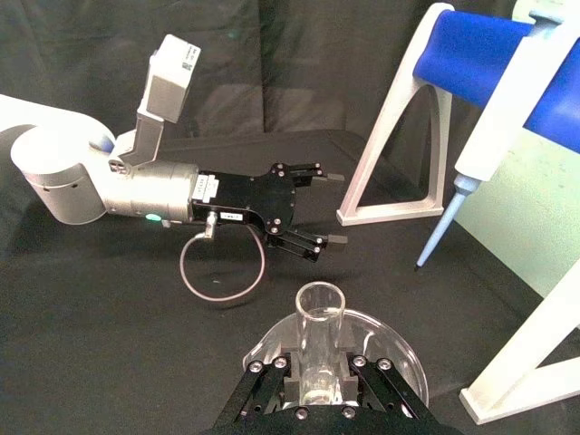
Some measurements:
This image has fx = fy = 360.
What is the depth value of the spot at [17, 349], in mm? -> ~323 millimetres.
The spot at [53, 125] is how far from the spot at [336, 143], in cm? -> ~52.3 centimetres.
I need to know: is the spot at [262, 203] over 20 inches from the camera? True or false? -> False.
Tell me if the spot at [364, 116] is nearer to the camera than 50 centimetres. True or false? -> False.
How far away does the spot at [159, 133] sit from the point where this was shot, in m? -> ~0.266 metres.
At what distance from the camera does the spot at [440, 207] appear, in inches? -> ~21.1 inches.
